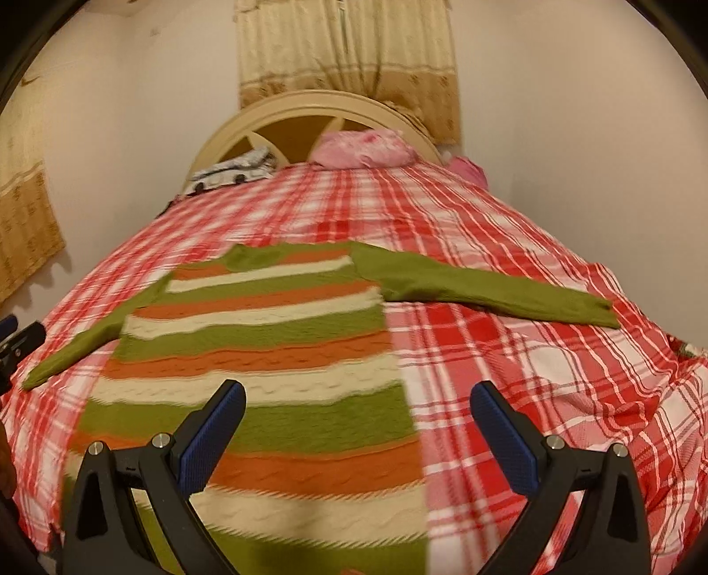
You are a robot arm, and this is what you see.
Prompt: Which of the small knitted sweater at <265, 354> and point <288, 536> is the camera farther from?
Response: the small knitted sweater at <265, 354>

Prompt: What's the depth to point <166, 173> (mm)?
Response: 1564 mm

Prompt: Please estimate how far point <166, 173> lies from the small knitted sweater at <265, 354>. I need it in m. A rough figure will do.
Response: 2.18 m

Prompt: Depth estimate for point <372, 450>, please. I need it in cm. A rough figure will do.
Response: 19 cm

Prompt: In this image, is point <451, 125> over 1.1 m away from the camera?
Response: yes

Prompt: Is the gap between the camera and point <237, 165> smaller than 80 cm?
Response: no

